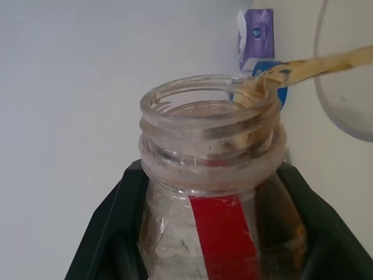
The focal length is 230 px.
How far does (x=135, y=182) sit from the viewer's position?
0.069m

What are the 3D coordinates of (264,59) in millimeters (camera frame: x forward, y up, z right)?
(532, 188, 179)

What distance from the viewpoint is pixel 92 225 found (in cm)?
6.1

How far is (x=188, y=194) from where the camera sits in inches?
2.49

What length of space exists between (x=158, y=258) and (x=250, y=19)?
584 millimetres

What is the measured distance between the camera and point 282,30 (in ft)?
1.591

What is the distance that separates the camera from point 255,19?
0.530 meters

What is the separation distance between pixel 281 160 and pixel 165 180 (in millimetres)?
36

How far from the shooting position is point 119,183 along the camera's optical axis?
0.073 meters

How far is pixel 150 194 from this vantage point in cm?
6.8

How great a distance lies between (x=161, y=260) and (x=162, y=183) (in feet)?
0.069

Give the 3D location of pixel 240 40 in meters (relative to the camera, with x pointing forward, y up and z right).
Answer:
(0.567, 0.250, 0.134)

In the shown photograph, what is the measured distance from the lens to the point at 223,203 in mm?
62

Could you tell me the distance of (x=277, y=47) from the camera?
513 mm

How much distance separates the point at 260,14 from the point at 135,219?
59.6cm

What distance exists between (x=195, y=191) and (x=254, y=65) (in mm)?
572

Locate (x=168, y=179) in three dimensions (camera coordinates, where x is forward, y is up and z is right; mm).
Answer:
(65, -11, -5)
